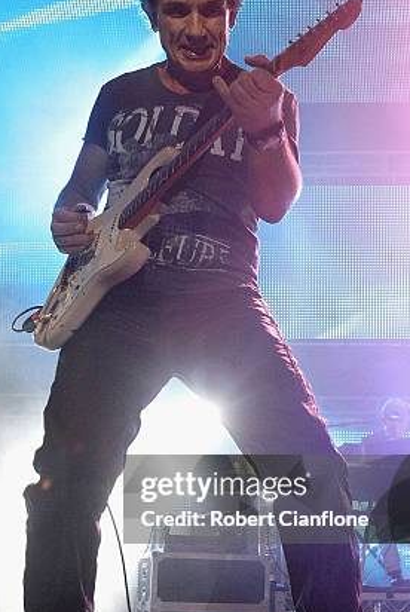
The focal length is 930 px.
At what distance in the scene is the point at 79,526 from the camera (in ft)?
6.85

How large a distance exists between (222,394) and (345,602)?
0.55 meters

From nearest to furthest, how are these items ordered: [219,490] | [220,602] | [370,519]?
[370,519]
[219,490]
[220,602]

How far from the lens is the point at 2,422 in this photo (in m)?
9.90

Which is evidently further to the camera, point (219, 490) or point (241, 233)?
point (219, 490)

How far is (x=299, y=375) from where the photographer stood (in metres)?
2.15

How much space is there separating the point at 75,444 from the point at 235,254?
607mm

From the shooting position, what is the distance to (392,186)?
850 cm

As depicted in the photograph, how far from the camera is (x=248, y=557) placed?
7039mm

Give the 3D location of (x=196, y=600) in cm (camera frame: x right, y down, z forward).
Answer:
(-6, 221, 686)

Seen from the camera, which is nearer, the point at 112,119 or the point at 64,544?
the point at 64,544

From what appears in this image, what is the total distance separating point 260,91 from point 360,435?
7.34 m

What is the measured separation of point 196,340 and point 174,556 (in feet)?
16.8

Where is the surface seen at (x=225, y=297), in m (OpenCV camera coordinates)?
(0.05, -0.02, 2.21)

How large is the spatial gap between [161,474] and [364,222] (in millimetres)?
3749

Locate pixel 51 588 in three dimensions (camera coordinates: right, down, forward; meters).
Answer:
(-0.35, 0.64, 2.07)

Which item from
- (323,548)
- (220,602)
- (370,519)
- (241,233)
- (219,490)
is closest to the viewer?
(323,548)

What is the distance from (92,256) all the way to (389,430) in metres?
6.06

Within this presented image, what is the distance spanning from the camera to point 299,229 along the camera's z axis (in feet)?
28.5

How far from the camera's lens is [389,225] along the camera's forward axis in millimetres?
8496

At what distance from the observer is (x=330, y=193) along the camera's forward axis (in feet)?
28.3

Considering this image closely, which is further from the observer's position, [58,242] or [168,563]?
[168,563]

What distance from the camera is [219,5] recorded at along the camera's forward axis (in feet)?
8.00
